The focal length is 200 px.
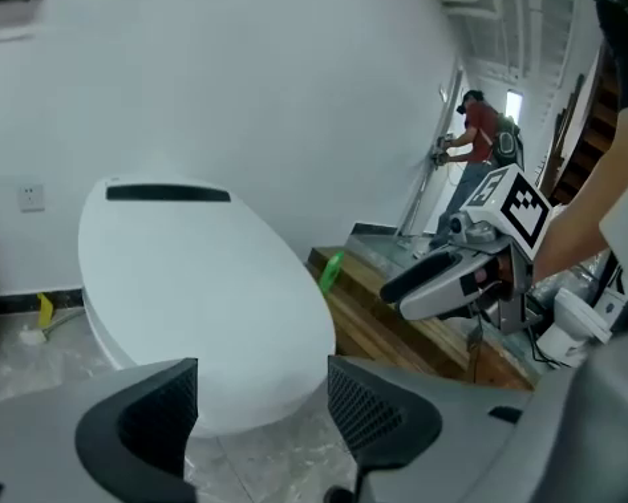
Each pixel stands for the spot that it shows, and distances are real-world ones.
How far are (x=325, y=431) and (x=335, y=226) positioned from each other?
1.066 m

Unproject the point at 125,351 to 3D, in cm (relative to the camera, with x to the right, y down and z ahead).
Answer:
(-17.5, 9.8, 12.6)

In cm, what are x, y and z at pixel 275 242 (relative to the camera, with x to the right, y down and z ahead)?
(-8.4, -2.1, 43.7)

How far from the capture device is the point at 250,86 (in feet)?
1.797

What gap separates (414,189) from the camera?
1.938 metres

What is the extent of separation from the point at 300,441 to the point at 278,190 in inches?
36.30

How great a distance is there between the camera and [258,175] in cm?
74.6

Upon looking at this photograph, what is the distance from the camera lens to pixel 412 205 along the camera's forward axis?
206.5 cm

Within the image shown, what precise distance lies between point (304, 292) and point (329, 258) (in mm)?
878

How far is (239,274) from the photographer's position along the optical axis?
0.296 m

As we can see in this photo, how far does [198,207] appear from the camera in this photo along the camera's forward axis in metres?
0.395

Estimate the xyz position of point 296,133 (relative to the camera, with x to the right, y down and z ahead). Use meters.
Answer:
(-0.055, -0.490, 0.768)

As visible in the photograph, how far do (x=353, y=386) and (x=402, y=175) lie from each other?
1.838 m

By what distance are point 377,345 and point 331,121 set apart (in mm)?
1022

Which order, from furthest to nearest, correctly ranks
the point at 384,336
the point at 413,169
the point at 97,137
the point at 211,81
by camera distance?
1. the point at 413,169
2. the point at 384,336
3. the point at 211,81
4. the point at 97,137

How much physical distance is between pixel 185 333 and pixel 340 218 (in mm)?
1190

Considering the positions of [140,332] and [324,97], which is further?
[324,97]

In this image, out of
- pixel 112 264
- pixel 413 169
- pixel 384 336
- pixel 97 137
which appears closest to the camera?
pixel 112 264

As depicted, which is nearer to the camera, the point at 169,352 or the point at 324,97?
the point at 169,352

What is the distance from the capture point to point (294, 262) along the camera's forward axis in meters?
0.407

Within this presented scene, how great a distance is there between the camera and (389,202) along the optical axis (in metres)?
1.677

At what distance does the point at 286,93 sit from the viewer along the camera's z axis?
64.6cm

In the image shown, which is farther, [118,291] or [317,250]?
[317,250]
